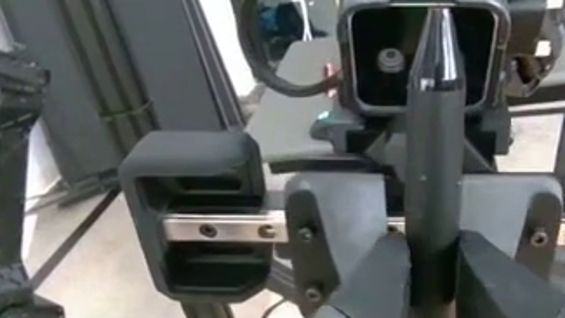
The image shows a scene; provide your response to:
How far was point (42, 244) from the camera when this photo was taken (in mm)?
2835

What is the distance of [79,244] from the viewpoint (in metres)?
2.751

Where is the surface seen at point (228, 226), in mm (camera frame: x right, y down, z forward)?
(-17, 22, 192)

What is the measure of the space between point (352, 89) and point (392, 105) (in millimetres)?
14

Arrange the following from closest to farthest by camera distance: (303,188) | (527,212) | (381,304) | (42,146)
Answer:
1. (381,304)
2. (527,212)
3. (303,188)
4. (42,146)

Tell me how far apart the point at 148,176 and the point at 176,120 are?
305.7cm

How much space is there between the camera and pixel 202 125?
10.620 ft

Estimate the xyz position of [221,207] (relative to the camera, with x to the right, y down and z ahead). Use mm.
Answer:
(-20, 17, 198)

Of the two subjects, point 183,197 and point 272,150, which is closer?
point 183,197

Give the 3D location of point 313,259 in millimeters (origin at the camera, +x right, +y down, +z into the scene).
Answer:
(10, 30, 170)

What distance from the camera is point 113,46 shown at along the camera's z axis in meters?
0.471

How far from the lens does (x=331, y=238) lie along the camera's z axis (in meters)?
0.164

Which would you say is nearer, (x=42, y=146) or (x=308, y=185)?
(x=308, y=185)

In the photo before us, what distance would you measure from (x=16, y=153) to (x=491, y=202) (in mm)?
631

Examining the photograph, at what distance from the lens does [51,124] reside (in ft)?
9.738

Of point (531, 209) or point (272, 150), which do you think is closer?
point (531, 209)

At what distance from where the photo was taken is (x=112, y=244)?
105.55 inches

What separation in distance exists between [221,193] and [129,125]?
1.047 feet

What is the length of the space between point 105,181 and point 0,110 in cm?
262.3

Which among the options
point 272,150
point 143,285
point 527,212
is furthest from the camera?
point 143,285

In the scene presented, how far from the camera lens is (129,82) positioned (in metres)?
0.485

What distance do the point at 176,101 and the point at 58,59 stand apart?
0.588m

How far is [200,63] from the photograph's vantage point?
3095mm
